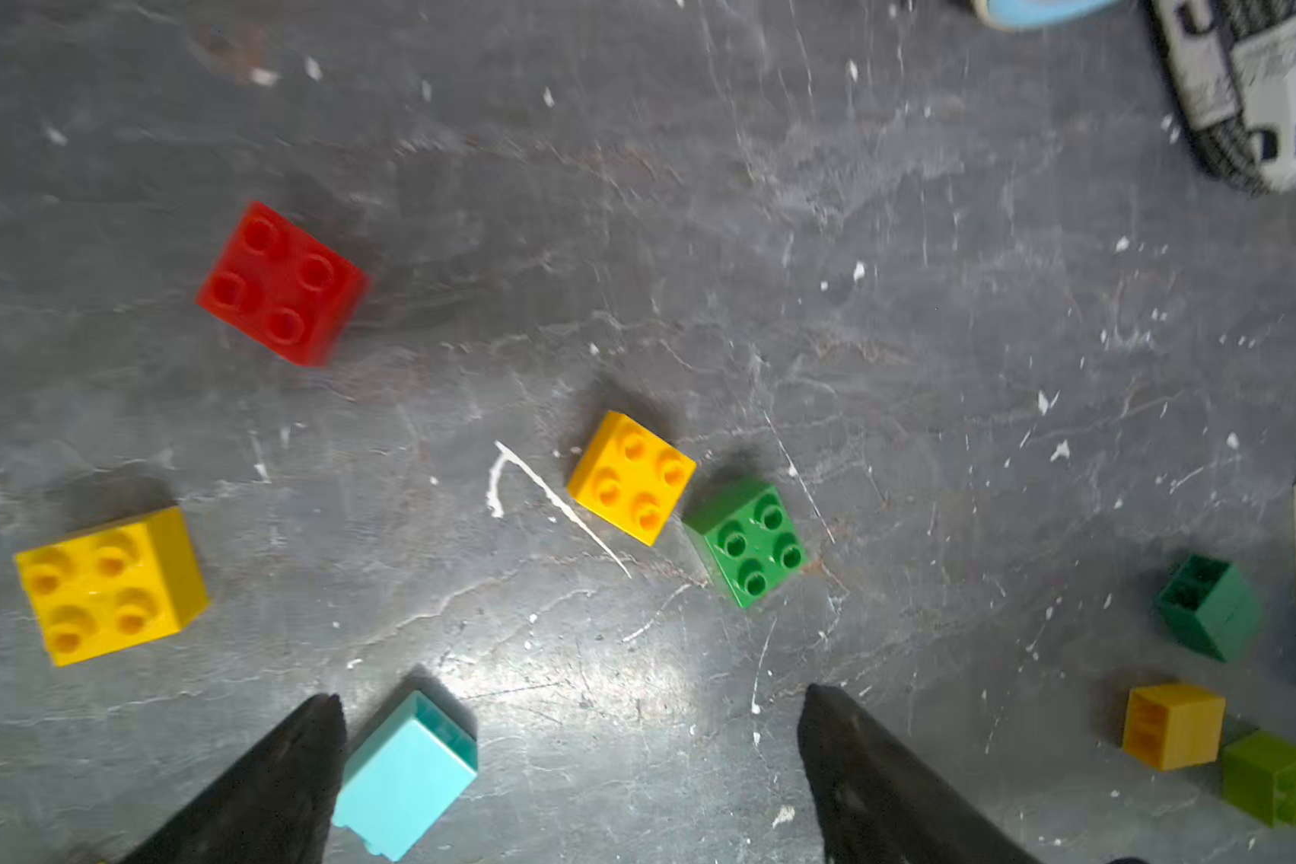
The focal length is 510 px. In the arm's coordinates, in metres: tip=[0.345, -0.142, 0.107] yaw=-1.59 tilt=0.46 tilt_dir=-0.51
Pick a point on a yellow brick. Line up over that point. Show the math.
Yellow brick: at (110, 585)
Spot straight below the gripper: (516, 569)
Offset right in the picture ≈ -0.114 m
Offset up in the picture ≈ 0.010 m, ignoring height (the point only appears below the landing spot because of the viewpoint)
Picture right, in the arm's axes = (cos(yaw), sin(yaw)) = (cos(-1.59), sin(-1.59)) = (-0.019, -1.000)
Picture up, in the arm's axes = (-sin(yaw), cos(yaw)) = (1.000, -0.019)
Move = offset right × picture right + offset up × picture up = -0.114 × (-0.019, -1.000) + 0.010 × (1.000, -0.019) = (0.012, 0.114) m
New position = tip + move = (0.345, -0.142) + (0.012, 0.114) = (0.357, -0.028) m
Length of the move = √(0.012² + 0.114²) = 0.115 m
Already lined up (within 0.02 m)? 0.115 ≥ 0.02, so no
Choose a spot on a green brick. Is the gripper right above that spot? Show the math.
Green brick: at (746, 541)
Spot straight below the gripper: (516, 569)
Offset right in the picture ≈ 0.078 m
Offset up in the picture ≈ 0.011 m
Picture right, in the arm's axes = (cos(yaw), sin(yaw)) = (cos(-1.59), sin(-1.59)) = (-0.019, -1.000)
Picture up, in the arm's axes = (-sin(yaw), cos(yaw)) = (1.000, -0.019)
Move = offset right × picture right + offset up × picture up = 0.078 × (-0.019, -1.000) + 0.011 × (1.000, -0.019) = (0.010, -0.078) m
New position = tip + move = (0.345, -0.142) + (0.010, -0.078) = (0.355, -0.220) m
Length of the move = √(0.010² + (-0.078)²) = 0.079 m
Lined up (within 0.02 m)? 0.079 ≥ 0.02, so no
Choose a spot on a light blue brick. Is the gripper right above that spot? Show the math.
Light blue brick: at (403, 771)
Spot straight below the gripper: (516, 569)
Offset right in the picture ≈ -0.039 m
Offset up in the picture ≈ -0.058 m
Picture right, in the arm's axes = (cos(yaw), sin(yaw)) = (cos(-1.59), sin(-1.59)) = (-0.019, -1.000)
Picture up, in the arm's axes = (-sin(yaw), cos(yaw)) = (1.000, -0.019)
Move = offset right × picture right + offset up × picture up = -0.039 × (-0.019, -1.000) + (-0.058) × (1.000, -0.019) = (-0.057, 0.040) m
New position = tip + move = (0.345, -0.142) + (-0.057, 0.040) = (0.288, -0.102) m
Length of the move = √((-0.057)² + 0.040²) = 0.070 m
Lined up (within 0.02 m)? 0.070 ≥ 0.02, so no
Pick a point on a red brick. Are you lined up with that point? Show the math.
Red brick: at (280, 280)
Spot straight below the gripper: (516, 569)
Offset right in the picture ≈ -0.068 m
Offset up in the picture ≈ 0.089 m
Picture right, in the arm's axes = (cos(yaw), sin(yaw)) = (cos(-1.59), sin(-1.59)) = (-0.019, -1.000)
Picture up, in the arm's axes = (-sin(yaw), cos(yaw)) = (1.000, -0.019)
Move = offset right × picture right + offset up × picture up = -0.068 × (-0.019, -1.000) + 0.089 × (1.000, -0.019) = (0.090, 0.066) m
New position = tip + move = (0.345, -0.142) + (0.090, 0.066) = (0.435, -0.076) m
Length of the move = √(0.090² + 0.066²) = 0.112 m
Lined up (within 0.02 m)? 0.112 ≥ 0.02, so no
